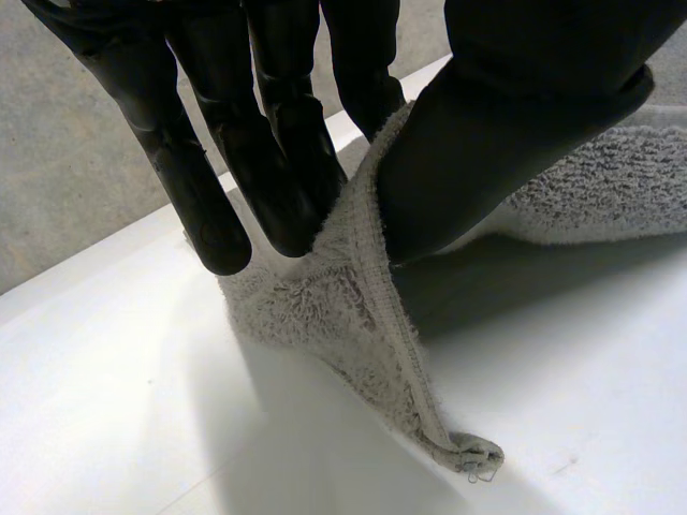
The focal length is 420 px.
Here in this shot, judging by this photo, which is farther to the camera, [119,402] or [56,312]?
[56,312]

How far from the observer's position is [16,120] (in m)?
0.532

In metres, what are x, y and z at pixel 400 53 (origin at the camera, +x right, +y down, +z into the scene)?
(0.101, -0.374, 0.753)

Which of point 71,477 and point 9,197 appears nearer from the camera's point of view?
point 71,477

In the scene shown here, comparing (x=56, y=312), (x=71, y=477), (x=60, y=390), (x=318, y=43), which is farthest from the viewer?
(x=318, y=43)

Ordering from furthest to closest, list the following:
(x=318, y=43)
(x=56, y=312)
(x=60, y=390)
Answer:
(x=318, y=43) > (x=56, y=312) > (x=60, y=390)

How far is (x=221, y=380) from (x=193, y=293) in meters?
0.124

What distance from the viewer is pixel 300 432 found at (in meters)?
0.185

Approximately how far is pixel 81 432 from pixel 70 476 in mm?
31

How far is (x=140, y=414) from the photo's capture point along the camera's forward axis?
0.236 meters

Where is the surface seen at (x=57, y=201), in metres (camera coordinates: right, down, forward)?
(-0.397, -0.083, 0.578)

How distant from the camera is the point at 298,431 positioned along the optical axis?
0.185 m

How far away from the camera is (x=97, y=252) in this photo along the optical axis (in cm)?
56.1

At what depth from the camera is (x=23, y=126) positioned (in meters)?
0.536

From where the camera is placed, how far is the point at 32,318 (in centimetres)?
44.2

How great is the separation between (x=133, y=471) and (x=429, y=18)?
819 millimetres

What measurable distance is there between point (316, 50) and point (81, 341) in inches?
21.88

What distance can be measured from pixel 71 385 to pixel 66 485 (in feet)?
0.322

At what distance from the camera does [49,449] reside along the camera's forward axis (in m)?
0.242

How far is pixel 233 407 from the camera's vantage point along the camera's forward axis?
0.696ft

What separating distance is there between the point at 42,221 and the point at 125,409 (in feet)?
1.513

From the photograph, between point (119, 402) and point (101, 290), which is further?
point (101, 290)

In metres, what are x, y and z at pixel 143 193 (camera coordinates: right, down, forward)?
(-0.300, -0.101, 0.625)
